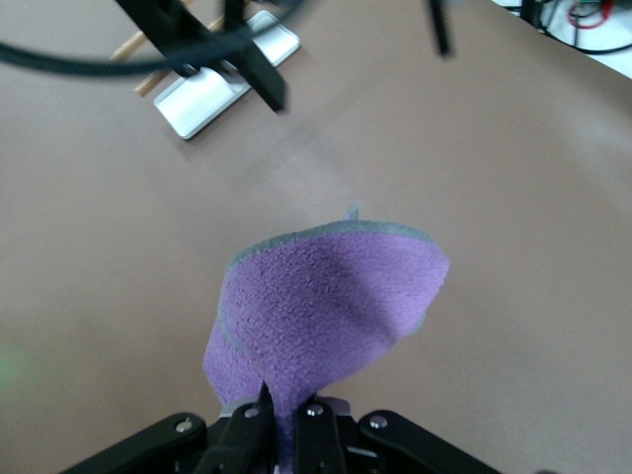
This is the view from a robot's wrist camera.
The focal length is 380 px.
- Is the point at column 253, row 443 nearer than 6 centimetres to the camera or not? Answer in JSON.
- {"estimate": false}
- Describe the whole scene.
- A black gripper at the bottom holds a purple cloth with a grey border above a plain brownish surface. At the upper left there is a silvery-white flat object with black parts and a dark cable in front of it. Some wires, including a red one, are visible in the top right corner.
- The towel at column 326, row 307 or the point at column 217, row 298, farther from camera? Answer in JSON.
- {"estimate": "point at column 217, row 298"}
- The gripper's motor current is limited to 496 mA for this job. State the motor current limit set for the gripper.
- 496 mA
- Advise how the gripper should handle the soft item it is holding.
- Keep a steady grip on the bunched fabric and move slowly so it doesn't slip or snag.
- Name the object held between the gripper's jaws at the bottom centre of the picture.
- A purple cloth with grey edging
